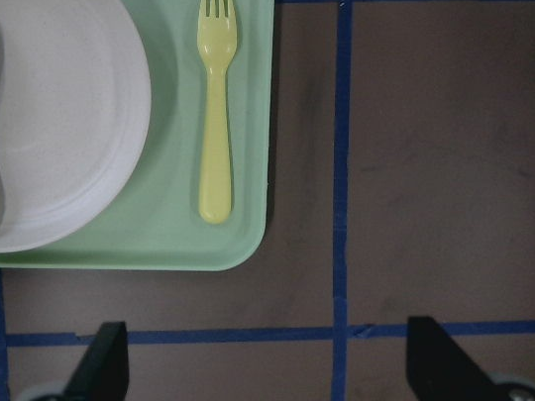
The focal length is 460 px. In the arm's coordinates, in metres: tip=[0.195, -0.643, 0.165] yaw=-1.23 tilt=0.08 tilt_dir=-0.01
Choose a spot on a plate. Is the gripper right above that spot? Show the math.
Plate: pixel (70, 86)
Where the gripper would land: (243, 241)
Gap right in the picture ≈ -0.113 m
Gap up in the picture ≈ 0.108 m
Picture right, in the arm's axes = (cos(yaw), sin(yaw)) = (cos(-1.23), sin(-1.23)) = (0.334, -0.942)
Picture up, in the arm's axes = (-sin(yaw), cos(yaw)) = (0.942, 0.334)
Move = gap right × picture right + gap up × picture up = -0.113 × (0.334, -0.942) + 0.108 × (0.942, 0.334) = (0.064, 0.143) m
New position = tip + move = (0.195, -0.643) + (0.064, 0.143) = (0.259, -0.500) m
Length of the move = √(0.064² + 0.143²) = 0.157 m
Lined up (within 0.02 m)? 0.157 ≥ 0.02, so no
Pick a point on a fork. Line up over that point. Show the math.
Fork: pixel (218, 19)
Where the gripper would land: (243, 241)
Gap right in the picture ≈ -0.014 m
Gap up in the picture ≈ 0.149 m
Picture right, in the arm's axes = (cos(yaw), sin(yaw)) = (cos(-1.23), sin(-1.23)) = (0.334, -0.942)
Picture up, in the arm's axes = (-sin(yaw), cos(yaw)) = (0.942, 0.334)
Move = gap right × picture right + gap up × picture up = -0.014 × (0.334, -0.942) + 0.149 × (0.942, 0.334) = (0.136, 0.063) m
New position = tip + move = (0.195, -0.643) + (0.136, 0.063) = (0.331, -0.580) m
Length of the move = √(0.136² + 0.063²) = 0.150 m
Already lined up (within 0.02 m)? 0.150 ≥ 0.02, so no
